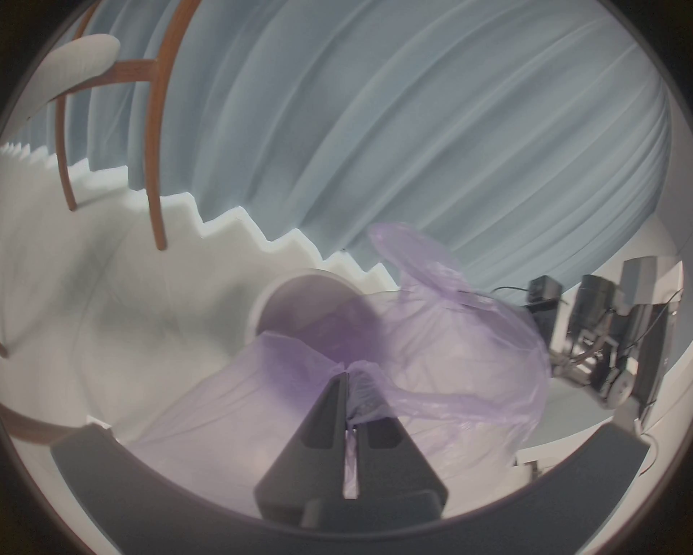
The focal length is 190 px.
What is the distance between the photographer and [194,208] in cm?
44.2

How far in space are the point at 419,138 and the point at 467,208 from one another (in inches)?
14.08

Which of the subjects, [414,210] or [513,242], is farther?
[513,242]

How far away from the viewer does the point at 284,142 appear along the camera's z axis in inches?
14.04

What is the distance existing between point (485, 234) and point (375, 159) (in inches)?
21.81

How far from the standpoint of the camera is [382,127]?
1.215 ft

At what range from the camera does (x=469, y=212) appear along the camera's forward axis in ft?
1.89

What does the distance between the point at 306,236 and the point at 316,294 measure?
38.2cm

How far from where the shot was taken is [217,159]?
0.997 ft

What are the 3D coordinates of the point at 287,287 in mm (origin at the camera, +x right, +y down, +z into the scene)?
(-86, 14, 262)

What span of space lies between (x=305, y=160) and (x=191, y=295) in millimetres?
396

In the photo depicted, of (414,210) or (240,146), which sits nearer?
(240,146)

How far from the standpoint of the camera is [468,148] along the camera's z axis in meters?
0.38

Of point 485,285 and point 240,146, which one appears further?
point 485,285

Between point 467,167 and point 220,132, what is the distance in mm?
588

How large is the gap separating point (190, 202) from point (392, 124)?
601 millimetres

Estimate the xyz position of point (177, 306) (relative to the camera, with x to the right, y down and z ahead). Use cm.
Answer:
(-36.8, 6.2, 31.6)

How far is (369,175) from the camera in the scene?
44.3 centimetres

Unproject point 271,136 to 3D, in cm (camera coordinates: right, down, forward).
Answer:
(-17.7, -33.4, 35.6)

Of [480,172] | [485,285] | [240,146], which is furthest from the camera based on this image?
[485,285]

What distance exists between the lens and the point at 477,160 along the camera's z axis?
1.274ft

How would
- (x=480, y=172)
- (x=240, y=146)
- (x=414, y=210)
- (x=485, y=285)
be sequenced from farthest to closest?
(x=485, y=285), (x=414, y=210), (x=480, y=172), (x=240, y=146)

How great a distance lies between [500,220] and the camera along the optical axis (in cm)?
58.1
